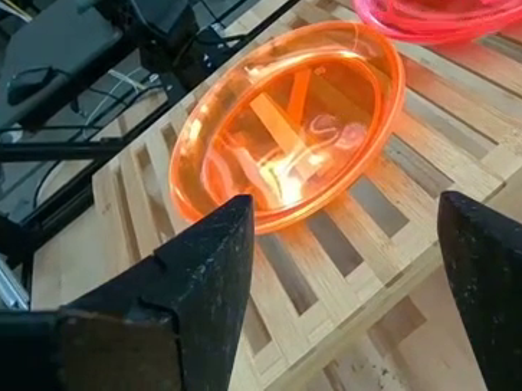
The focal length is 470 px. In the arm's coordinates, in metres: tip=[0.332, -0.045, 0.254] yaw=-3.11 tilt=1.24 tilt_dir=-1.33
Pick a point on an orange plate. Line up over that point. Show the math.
Orange plate: pixel (286, 127)
Spot straight below the gripper: (471, 356)
Offset right in the picture ~ -0.073 m
Offset up in the picture ~ 0.148 m
Picture right, in the arm's axes = (cos(yaw), sin(yaw)) = (cos(-3.11), sin(-3.11)) = (-1.000, -0.032)
Picture up, in the arm's axes = (-sin(yaw), cos(yaw)) = (0.032, -1.000)
Move = offset right * picture right + offset up * picture up = -0.073 * (-1.000, -0.032) + 0.148 * (0.032, -1.000) = (0.078, -0.146) m
Target = tip + move = (0.332, -0.045) + (0.078, -0.146) = (0.410, -0.191) m
Length of the move = sqrt(0.078**2 + (-0.146)**2) = 0.166 m
Lined up already (within 0.02 m)? 0.166 >= 0.02, so no
